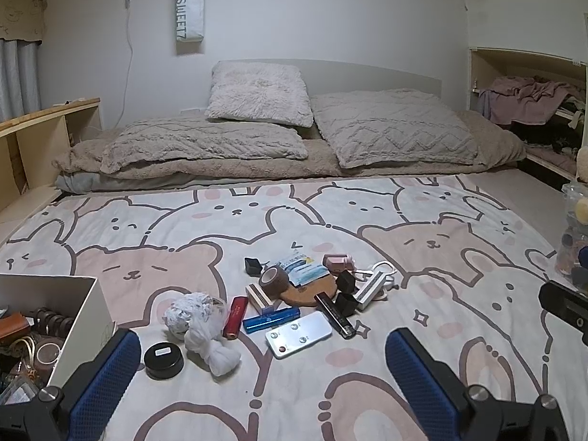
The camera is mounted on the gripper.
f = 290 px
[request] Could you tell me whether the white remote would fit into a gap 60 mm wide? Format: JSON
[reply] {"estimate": true}
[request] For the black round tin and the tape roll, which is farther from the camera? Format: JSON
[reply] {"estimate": "tape roll"}
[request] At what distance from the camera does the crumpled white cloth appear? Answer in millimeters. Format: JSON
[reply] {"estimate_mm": 328}
